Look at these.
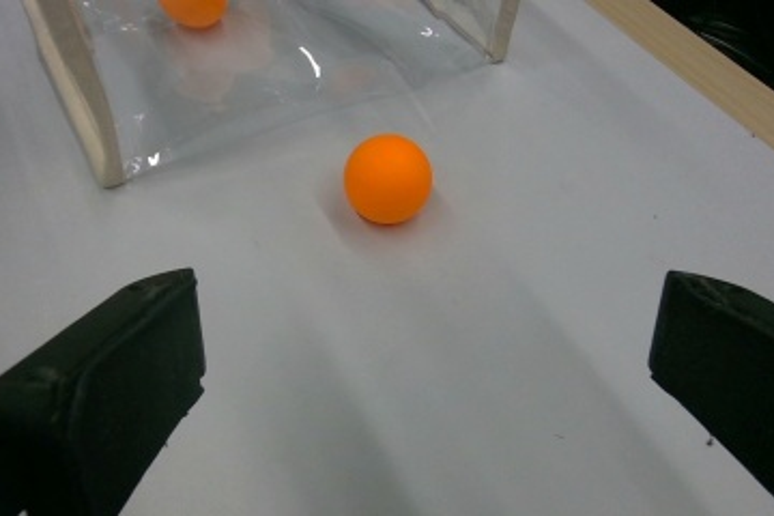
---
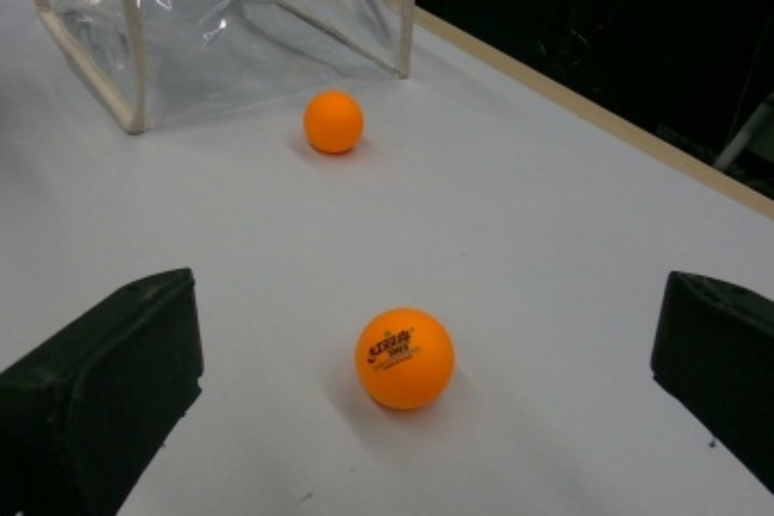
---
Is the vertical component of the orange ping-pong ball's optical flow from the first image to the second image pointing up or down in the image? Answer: down
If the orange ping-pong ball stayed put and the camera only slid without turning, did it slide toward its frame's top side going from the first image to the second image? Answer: yes
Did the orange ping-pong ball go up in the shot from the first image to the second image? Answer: no
